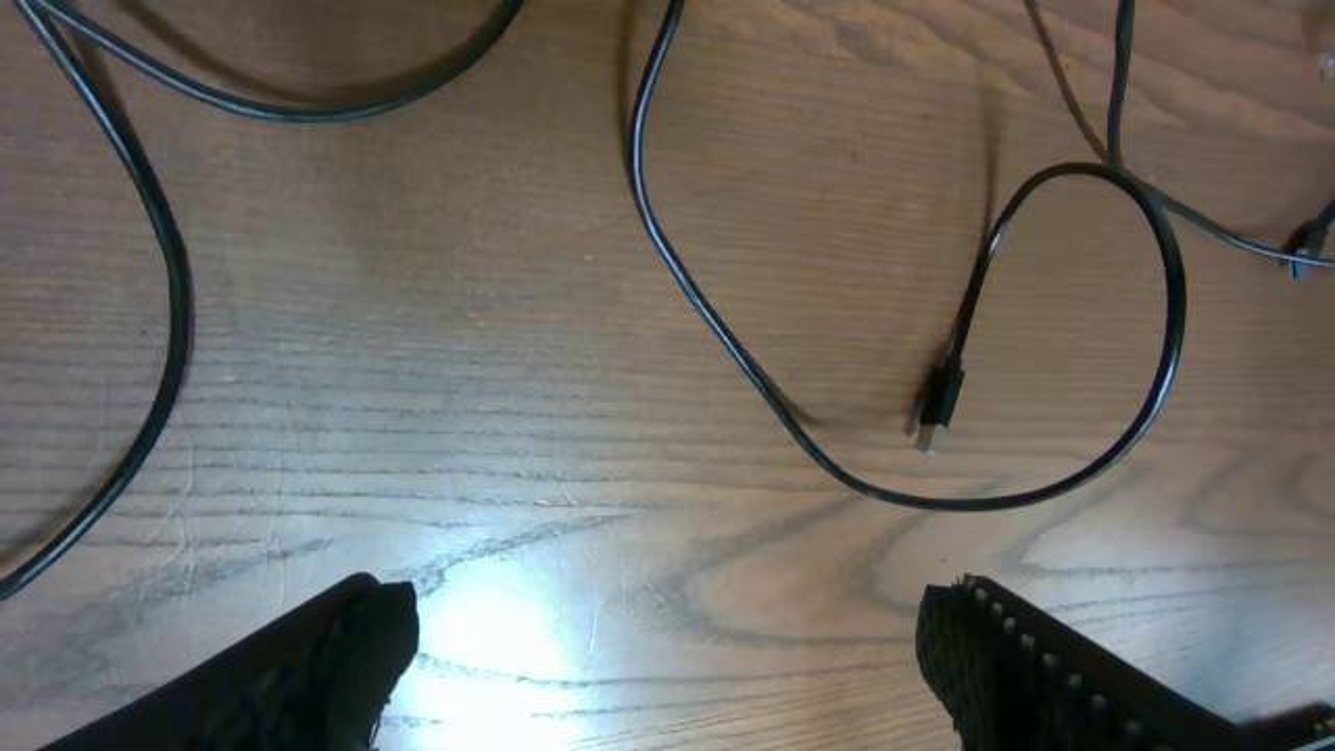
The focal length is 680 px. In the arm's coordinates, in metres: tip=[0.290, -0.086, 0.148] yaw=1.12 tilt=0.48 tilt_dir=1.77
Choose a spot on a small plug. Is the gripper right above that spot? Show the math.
Small plug: pixel (948, 376)
Spot straight below the gripper: (498, 399)
Error right in the picture ~ 0.199 m
Error up in the picture ~ -0.002 m
Picture right, in the arm's axes = (cos(yaw), sin(yaw)) = (cos(1.12), sin(1.12)) = (0.436, 0.900)
Picture up, in the arm's axes = (-sin(yaw), cos(yaw)) = (-0.900, 0.436)
Move = error right * picture right + error up * picture up = 0.199 * (0.436, 0.900) + (-0.002) * (-0.900, 0.436) = (0.089, 0.178) m
Goal = tip + move = (0.290, -0.086) + (0.089, 0.178) = (0.379, 0.092) m
Distance to move = sqrt(0.089**2 + 0.178**2) = 0.199 m
Lined up (within 0.02 m)? 0.199 >= 0.02, so no
